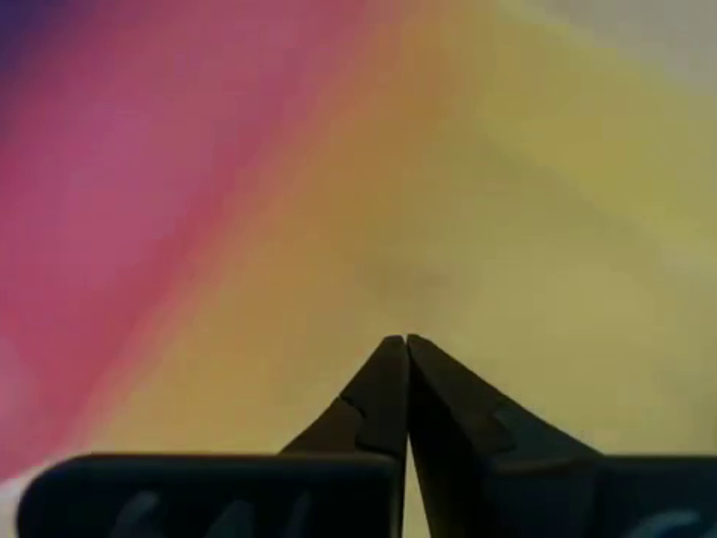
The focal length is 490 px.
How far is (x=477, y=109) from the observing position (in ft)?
0.627

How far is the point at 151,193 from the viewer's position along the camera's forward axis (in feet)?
0.727

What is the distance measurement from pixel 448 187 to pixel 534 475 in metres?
0.154

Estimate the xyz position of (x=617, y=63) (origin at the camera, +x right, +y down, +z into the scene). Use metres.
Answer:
(0.096, -0.076, 0.178)

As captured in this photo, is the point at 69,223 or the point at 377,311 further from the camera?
the point at 69,223

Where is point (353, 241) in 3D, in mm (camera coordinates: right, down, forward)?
(-2, -11, 197)

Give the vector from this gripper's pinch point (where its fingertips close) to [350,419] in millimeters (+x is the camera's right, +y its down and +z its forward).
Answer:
(-11, 1, -42)

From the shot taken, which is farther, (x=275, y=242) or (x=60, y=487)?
(x=275, y=242)

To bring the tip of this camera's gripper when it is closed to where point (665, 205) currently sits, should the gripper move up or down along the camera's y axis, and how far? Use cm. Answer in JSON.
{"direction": "up", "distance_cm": 4.1}

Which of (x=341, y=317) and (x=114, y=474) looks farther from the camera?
(x=341, y=317)

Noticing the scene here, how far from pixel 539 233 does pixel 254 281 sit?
11.6 centimetres

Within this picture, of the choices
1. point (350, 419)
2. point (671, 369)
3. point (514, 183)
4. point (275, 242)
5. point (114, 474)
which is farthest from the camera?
point (275, 242)

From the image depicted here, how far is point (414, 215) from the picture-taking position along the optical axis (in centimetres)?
19.1

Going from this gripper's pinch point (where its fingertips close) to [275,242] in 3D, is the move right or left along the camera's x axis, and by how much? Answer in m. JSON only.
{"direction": "left", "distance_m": 0.046}

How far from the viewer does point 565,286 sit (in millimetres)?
169

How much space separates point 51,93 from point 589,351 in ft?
0.845

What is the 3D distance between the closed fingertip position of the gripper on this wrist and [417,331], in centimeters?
7.4

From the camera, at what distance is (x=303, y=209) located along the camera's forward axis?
0.679 ft

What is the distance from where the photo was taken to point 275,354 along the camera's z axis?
0.648ft

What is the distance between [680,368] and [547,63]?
119 mm

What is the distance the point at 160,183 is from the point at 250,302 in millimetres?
72

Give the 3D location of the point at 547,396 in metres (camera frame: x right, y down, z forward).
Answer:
(0.064, 0.044, 0.164)

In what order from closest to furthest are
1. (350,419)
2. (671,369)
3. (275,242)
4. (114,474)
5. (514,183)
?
(114,474) < (350,419) < (671,369) < (514,183) < (275,242)

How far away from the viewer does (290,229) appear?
0.679ft

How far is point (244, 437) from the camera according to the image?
19.5 cm

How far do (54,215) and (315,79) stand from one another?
0.138 metres

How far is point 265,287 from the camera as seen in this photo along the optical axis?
0.673 feet
